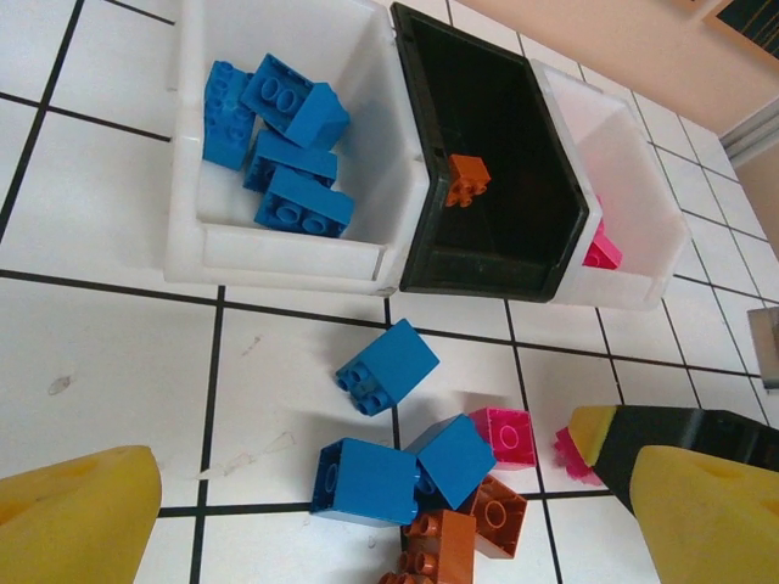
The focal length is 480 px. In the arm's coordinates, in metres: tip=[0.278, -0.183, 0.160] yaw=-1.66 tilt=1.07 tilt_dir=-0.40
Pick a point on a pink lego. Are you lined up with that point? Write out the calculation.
Pink lego: at (564, 455)
Going straight down, the gripper lands at: (223, 525)
Error right in the image: about 0.208 m
Error up in the image: about 0.048 m
Image right, in the arm's axes = (cos(yaw), sin(yaw)) = (cos(-1.66), sin(-1.66)) = (-0.089, -0.996)
Image up, in the arm's axes = (-sin(yaw), cos(yaw)) = (0.996, -0.089)
Move = error right * image right + error up * image up = 0.208 * (-0.089, -0.996) + 0.048 * (0.996, -0.089) = (0.029, -0.211) m
Target = tip + move = (0.278, -0.183) + (0.029, -0.211) = (0.307, -0.394) m
Distance to move = sqrt(0.029^2 + (-0.211)^2) = 0.213 m
Lined up (within 0.02 m)? 0.213 >= 0.02, so no
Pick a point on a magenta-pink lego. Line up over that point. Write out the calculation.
Magenta-pink lego: at (504, 426)
Going straight down, the gripper lands at: (223, 525)
Error right in the image: about 0.144 m
Error up in the image: about 0.055 m
Image right, in the arm's axes = (cos(yaw), sin(yaw)) = (cos(-1.66), sin(-1.66)) = (-0.089, -0.996)
Image up, in the arm's axes = (-sin(yaw), cos(yaw)) = (0.996, -0.089)
Move = error right * image right + error up * image up = 0.144 * (-0.089, -0.996) + 0.055 * (0.996, -0.089) = (0.042, -0.148) m
Target = tip + move = (0.278, -0.183) + (0.042, -0.148) = (0.320, -0.331) m
Distance to move = sqrt(0.042^2 + (-0.148)^2) = 0.154 m
Already lined up (within 0.02 m)? 0.154 >= 0.02, so no
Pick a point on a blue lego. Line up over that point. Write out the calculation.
Blue lego: at (396, 361)
Going straight down, the gripper lands at: (223, 525)
Error right in the image: about 0.067 m
Error up in the image: about 0.077 m
Image right, in the arm's axes = (cos(yaw), sin(yaw)) = (cos(-1.66), sin(-1.66)) = (-0.089, -0.996)
Image up, in the arm's axes = (-sin(yaw), cos(yaw)) = (0.996, -0.089)
Move = error right * image right + error up * image up = 0.067 * (-0.089, -0.996) + 0.077 * (0.996, -0.089) = (0.071, -0.074) m
Target = tip + move = (0.278, -0.183) + (0.071, -0.074) = (0.349, -0.257) m
Distance to move = sqrt(0.071^2 + (-0.074)^2) = 0.103 m
Already lined up (within 0.02 m)? 0.103 >= 0.02, so no
